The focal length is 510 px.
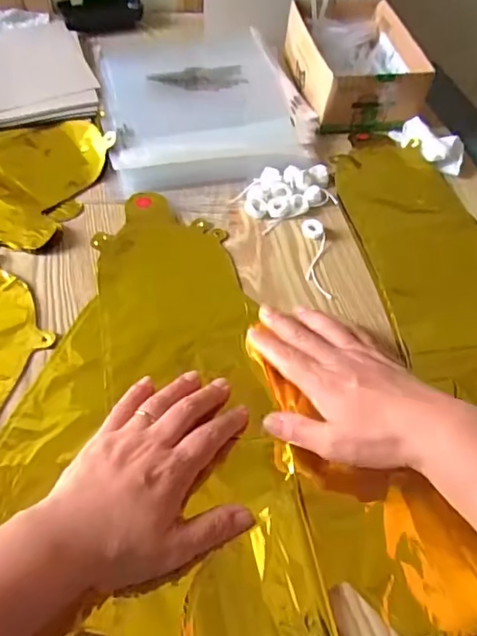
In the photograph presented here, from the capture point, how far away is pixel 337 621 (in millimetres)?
303

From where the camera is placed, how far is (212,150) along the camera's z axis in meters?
0.561

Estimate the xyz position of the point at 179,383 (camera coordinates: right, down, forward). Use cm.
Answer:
(-4.4, 4.9, 37.9)

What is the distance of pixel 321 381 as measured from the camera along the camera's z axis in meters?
0.356

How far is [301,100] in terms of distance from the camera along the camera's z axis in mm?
610

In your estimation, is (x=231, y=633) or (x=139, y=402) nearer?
(x=231, y=633)

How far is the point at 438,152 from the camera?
1.855ft

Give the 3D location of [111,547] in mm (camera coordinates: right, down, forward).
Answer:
(-71, 128, 284)

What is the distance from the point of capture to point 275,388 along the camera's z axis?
399mm

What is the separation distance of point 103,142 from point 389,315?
341 mm

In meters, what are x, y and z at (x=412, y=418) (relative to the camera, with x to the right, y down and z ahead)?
(0.110, 0.063, 0.321)

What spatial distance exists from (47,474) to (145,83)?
1.558 feet

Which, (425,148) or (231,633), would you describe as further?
(425,148)

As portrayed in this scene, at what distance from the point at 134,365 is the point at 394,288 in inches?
9.65

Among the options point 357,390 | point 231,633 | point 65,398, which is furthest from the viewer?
point 65,398

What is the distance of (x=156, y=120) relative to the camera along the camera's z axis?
0.572 metres

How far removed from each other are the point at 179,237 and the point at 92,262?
83 mm

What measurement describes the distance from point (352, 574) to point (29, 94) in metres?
0.586

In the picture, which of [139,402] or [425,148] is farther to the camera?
[425,148]

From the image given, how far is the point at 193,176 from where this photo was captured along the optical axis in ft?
1.778

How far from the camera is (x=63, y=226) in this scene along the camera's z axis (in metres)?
0.480

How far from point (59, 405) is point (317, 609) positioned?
0.223 meters

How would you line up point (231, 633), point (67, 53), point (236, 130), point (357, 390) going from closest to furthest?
point (231, 633) → point (357, 390) → point (236, 130) → point (67, 53)
